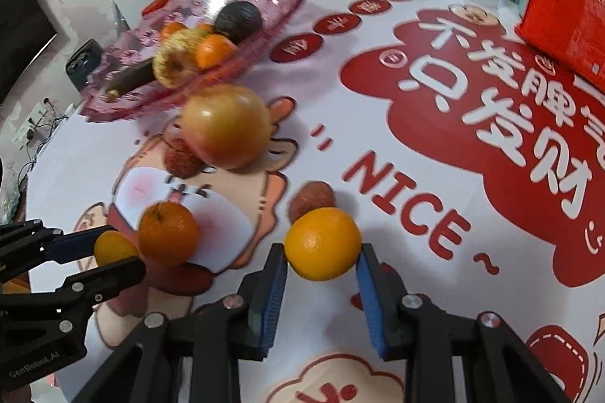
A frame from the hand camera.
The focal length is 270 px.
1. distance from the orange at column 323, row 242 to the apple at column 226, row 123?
0.098 meters
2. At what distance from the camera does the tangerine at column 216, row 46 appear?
0.188 meters
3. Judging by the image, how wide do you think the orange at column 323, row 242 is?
0.033 meters
